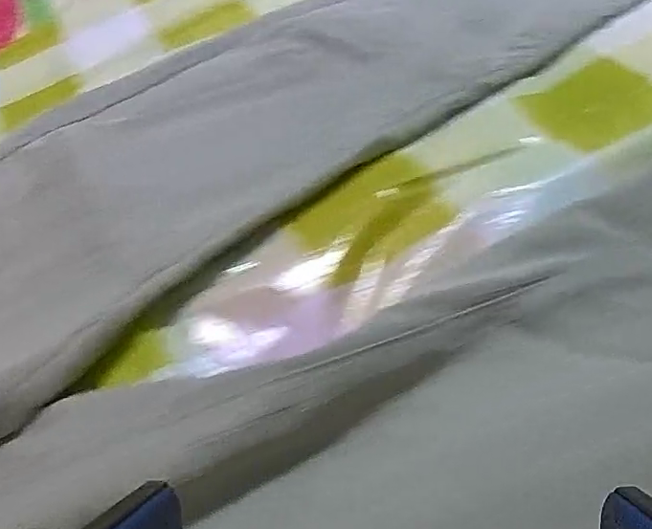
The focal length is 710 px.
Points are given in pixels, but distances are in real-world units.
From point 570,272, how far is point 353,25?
0.692 feet

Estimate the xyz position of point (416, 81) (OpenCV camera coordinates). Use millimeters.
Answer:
(41, -85, 324)

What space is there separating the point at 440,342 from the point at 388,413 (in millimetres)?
30

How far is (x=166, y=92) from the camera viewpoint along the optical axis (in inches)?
14.83

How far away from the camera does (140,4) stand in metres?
0.485

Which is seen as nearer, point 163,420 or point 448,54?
point 163,420

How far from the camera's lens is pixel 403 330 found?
219 millimetres

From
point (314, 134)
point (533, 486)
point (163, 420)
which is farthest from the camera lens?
point (314, 134)

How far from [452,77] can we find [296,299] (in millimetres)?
145

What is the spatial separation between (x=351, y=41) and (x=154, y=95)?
0.360 ft

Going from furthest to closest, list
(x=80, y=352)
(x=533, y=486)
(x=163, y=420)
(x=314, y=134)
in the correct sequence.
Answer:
1. (x=314, y=134)
2. (x=80, y=352)
3. (x=163, y=420)
4. (x=533, y=486)

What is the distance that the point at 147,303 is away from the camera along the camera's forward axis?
24.7 centimetres

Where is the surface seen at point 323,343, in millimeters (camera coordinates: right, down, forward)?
(-1, 25, 226)

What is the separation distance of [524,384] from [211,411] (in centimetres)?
9.2

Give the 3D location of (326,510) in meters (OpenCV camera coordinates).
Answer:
(-0.001, 0.064, 0.181)

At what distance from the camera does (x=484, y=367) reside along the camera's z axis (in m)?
0.207

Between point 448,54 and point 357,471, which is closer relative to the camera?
point 357,471

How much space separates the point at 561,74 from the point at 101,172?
21.5 centimetres

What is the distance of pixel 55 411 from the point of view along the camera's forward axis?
0.220 meters

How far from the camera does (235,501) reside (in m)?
0.189

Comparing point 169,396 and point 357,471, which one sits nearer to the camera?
point 357,471

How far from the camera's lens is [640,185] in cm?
24.7

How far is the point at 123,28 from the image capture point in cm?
46.3
